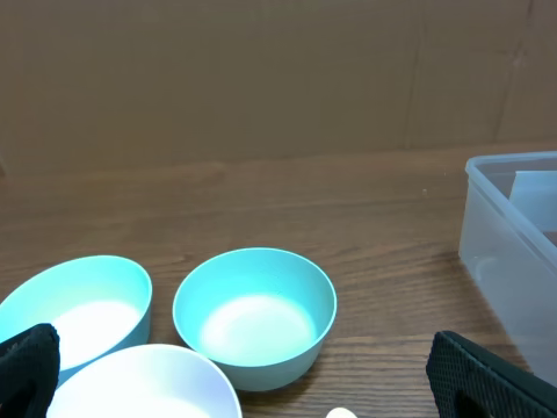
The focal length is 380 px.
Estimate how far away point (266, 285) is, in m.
0.333
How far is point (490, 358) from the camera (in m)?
0.076
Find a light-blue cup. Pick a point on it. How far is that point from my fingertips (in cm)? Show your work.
Where the fingertips would meet: pixel (243, 343), depth: about 9.5 cm
Light-blue cup: pixel (254, 301), depth: about 33.2 cm
Forward = object depth - fingertip depth = 33.2 - 9.5 = 23.7 cm
Right of the fingertips: about 0.7 cm
Down from the fingertips: about 4.6 cm
Straight-line distance = sqrt(forward^2 + right^2 + down^2) = sqrt(23.7^2 + 0.7^2 + 4.6^2) = 24.2 cm
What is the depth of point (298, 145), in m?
0.602
